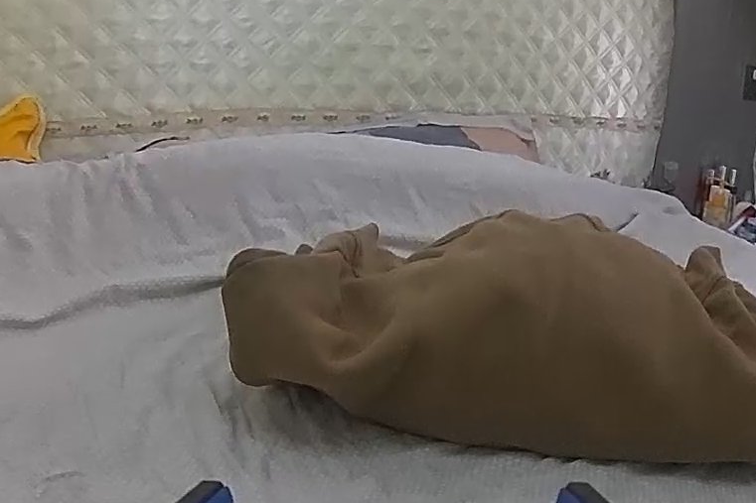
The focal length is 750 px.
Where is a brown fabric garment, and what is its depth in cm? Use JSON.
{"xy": [559, 339], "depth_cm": 54.5}
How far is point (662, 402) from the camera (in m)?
0.554
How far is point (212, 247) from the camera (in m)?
0.861
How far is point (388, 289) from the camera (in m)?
0.574
